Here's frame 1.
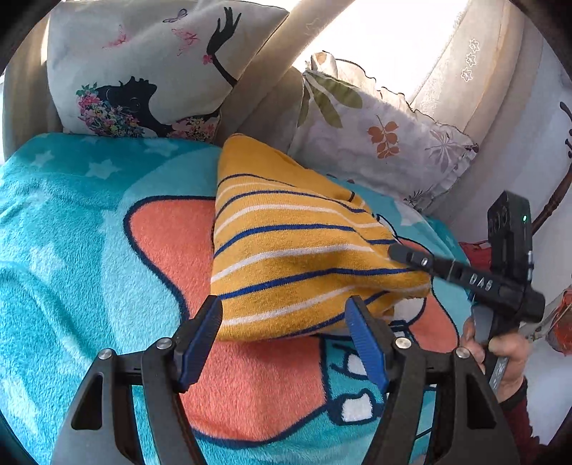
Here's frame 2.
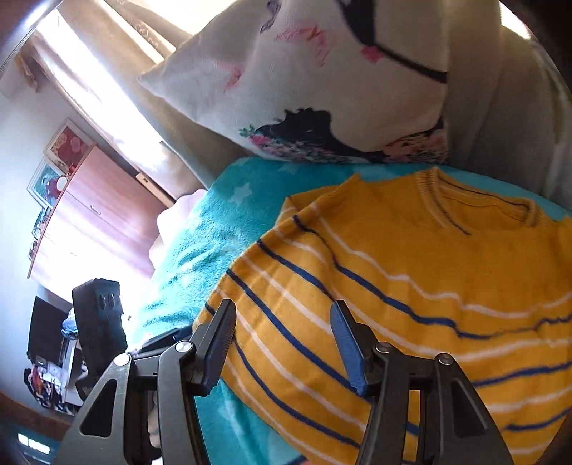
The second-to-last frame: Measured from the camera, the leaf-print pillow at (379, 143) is 35.3 cm away.
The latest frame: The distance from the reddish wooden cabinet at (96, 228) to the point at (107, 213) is 14.8 cm.
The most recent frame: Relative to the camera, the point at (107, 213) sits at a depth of 123.2 cm.
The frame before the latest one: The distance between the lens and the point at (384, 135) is 33.9 cm.
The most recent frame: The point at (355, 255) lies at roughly 20.2 cm from the camera.
